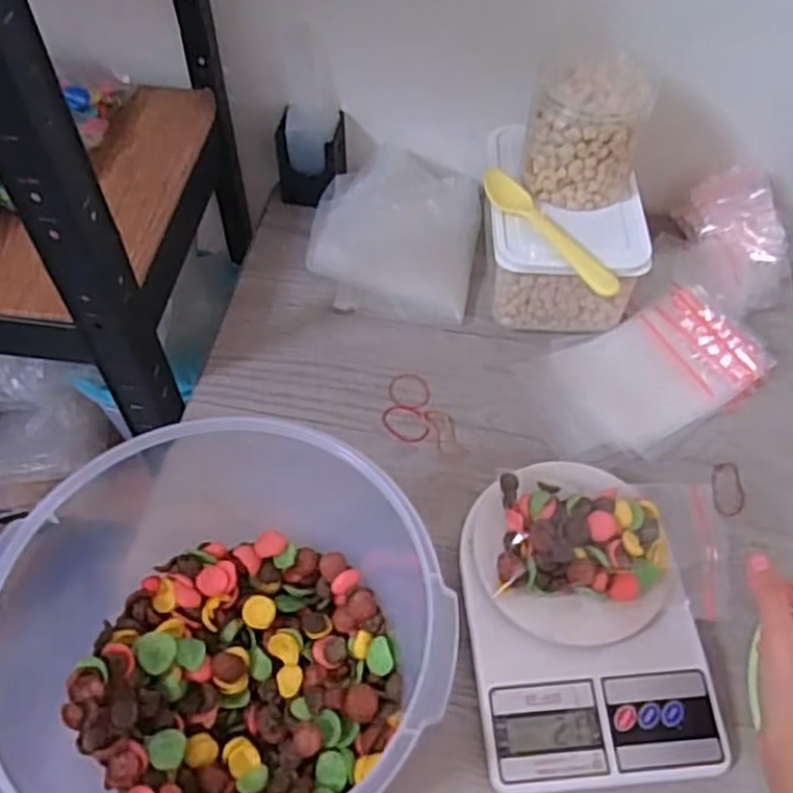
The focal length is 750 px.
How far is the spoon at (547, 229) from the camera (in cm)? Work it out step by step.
Edges: (483, 176), (618, 291)
Actual size across the view ~ 14.4 cm
Apparent size = sqrt((618 - 483)**2 + (291 - 176)**2) = 177 px
Distance from the camera = focal length * actual size / apparent size = 750 * 14.4 / 177 = 61.0 cm
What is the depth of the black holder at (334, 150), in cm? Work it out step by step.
Edges: (287, 106), (287, 204)
Actual size across the view ~ 9.8 cm
Apparent size = 204 - 106 = 98 px
Distance from the camera = focal length * actual size / apparent size = 750 * 9.8 / 98 = 75.0 cm
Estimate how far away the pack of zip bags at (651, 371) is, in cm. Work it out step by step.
Edges: (546, 438), (747, 328)
Actual size across the view ~ 19.2 cm
Apparent size = sqrt((747 - 546)**2 + (438 - 328)**2) = 229 px
Distance from the camera = focal length * actual size / apparent size = 750 * 19.2 / 229 = 62.9 cm
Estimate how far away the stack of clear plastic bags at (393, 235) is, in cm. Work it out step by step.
Edges: (394, 146), (394, 317)
Actual size across the view ~ 16.3 cm
Apparent size = 317 - 146 = 171 px
Distance from the camera = focal length * actual size / apparent size = 750 * 16.3 / 171 = 71.5 cm
